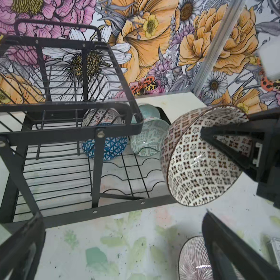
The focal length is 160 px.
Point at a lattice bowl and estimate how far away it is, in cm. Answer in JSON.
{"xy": [193, 172], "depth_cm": 22.8}
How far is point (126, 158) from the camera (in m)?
0.44
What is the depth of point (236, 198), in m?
0.43
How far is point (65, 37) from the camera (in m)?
0.47
